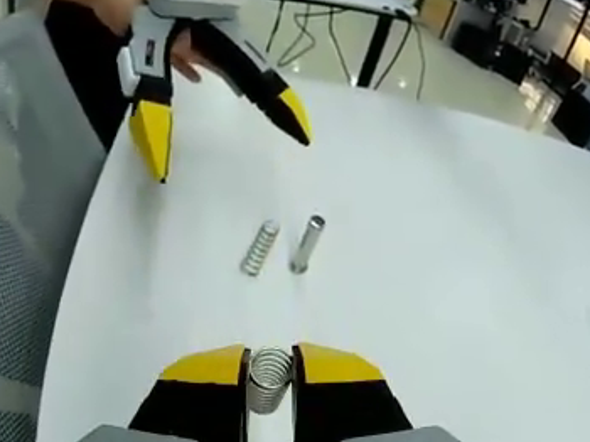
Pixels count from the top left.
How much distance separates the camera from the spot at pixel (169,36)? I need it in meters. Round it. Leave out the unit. 0.22
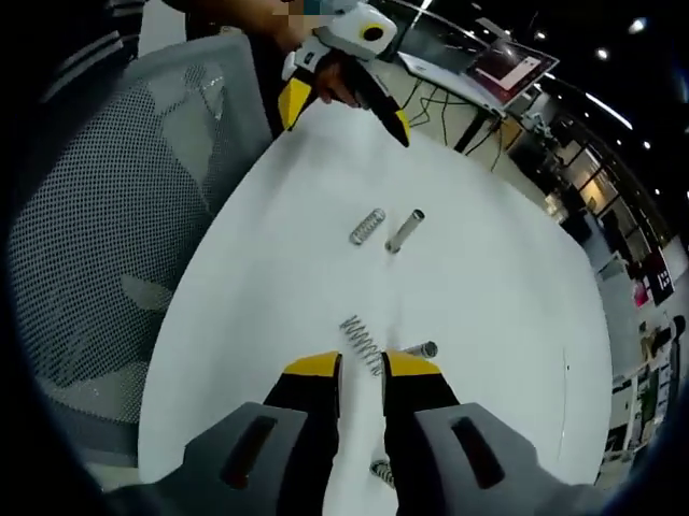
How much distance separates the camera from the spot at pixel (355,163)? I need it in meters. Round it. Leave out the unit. 0.30
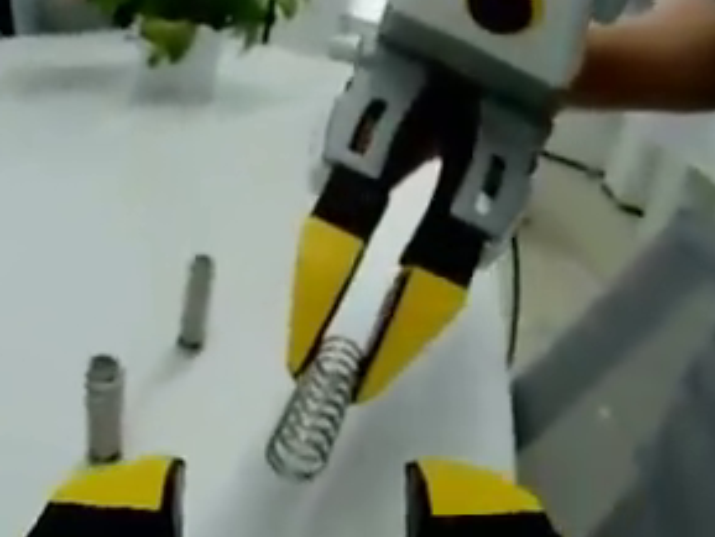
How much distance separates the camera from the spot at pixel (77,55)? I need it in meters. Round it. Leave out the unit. 0.96
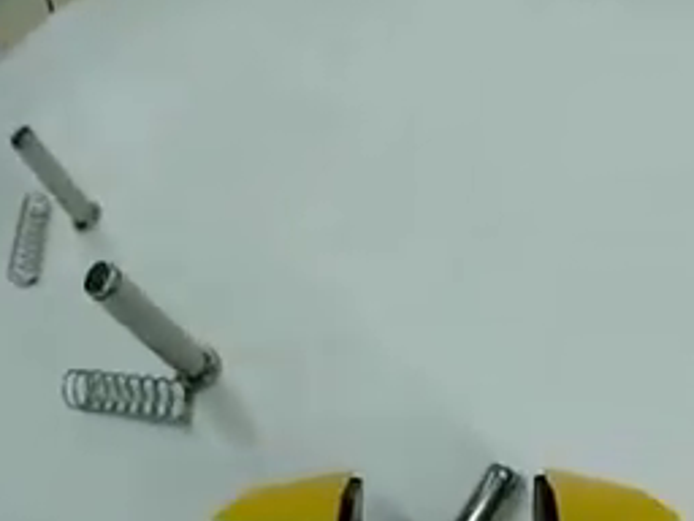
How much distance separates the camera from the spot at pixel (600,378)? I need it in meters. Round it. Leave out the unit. 0.15
